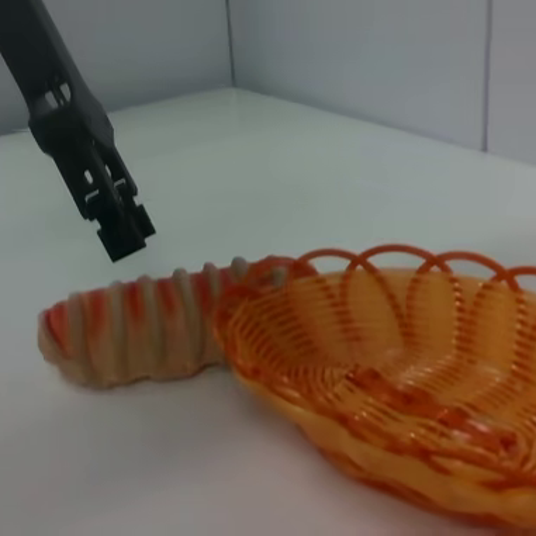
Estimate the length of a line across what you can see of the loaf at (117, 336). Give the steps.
Actual size ≈ 8.5 cm
Edges: (41, 351), (212, 318)
Apparent size = √((212 − 41)² + (351 − 318)²) = 174 px
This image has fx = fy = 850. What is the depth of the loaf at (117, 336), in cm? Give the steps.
Depth = focal length × actual size / apparent size = 850 × 8.5 / 174 = 41.5 cm
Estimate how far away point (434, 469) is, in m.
0.28
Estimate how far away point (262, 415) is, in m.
0.38
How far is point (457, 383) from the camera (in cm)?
37.1
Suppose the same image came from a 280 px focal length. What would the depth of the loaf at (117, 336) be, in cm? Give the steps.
Depth = focal length × actual size / apparent size = 280 × 8.5 / 174 = 13.7 cm
